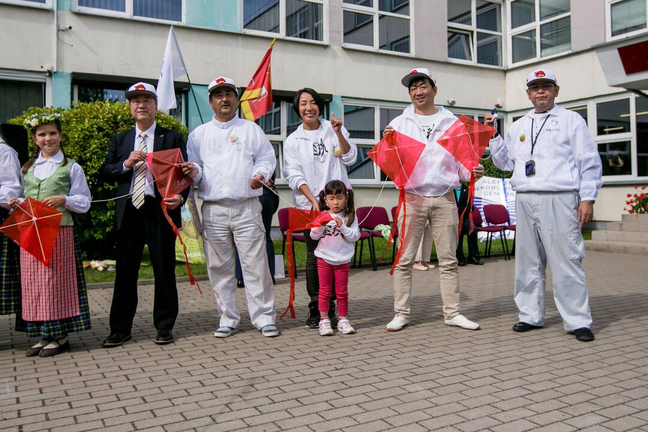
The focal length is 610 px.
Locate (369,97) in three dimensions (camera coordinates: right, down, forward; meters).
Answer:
(1.28, -3.35, 17.34)

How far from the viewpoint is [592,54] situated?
17781 millimetres

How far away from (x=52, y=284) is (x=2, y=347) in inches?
35.4

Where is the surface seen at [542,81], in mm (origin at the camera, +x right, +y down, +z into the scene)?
(2004, -1237, 5633)

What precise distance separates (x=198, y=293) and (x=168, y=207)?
328 centimetres

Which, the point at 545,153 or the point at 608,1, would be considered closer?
the point at 545,153

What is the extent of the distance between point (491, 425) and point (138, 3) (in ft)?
44.8

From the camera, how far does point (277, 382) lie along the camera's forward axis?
4184mm

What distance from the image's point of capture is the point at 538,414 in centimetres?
347

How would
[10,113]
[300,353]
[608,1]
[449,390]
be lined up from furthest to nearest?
[608,1] → [10,113] → [300,353] → [449,390]

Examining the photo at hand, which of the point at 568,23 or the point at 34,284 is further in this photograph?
the point at 568,23

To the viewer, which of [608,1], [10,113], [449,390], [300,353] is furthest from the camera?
[608,1]

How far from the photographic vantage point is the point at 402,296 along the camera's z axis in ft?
19.4

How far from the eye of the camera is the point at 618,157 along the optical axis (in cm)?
1747

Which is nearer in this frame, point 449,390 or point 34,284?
point 449,390

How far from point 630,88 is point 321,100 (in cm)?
1179

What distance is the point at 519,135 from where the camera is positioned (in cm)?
575

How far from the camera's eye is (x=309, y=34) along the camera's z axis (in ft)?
54.6

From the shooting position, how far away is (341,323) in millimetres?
5773

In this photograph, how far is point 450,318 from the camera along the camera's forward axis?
235 inches

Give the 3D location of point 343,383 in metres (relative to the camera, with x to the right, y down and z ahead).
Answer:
(0.13, 1.13, 4.12)

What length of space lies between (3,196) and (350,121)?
517 inches

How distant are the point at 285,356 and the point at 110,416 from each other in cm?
164
